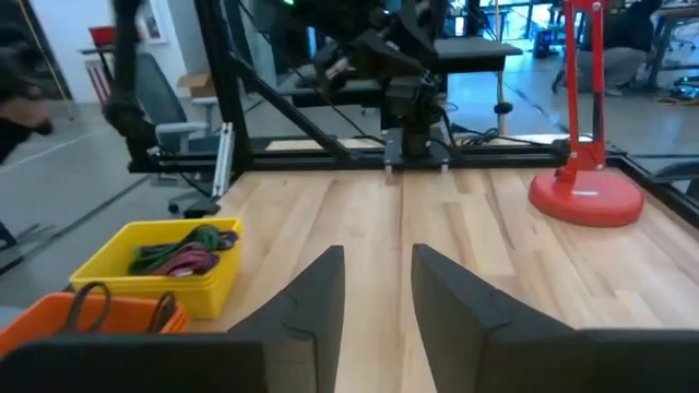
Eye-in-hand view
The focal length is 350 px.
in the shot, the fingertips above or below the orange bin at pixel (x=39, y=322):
above
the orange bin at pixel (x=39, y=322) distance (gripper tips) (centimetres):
38.6
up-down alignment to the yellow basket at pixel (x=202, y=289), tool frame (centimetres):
15.6 down
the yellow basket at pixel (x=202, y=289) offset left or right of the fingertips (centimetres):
15.7 to the left
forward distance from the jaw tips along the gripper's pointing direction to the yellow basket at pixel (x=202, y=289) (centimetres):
20.5
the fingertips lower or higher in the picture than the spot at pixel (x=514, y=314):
higher
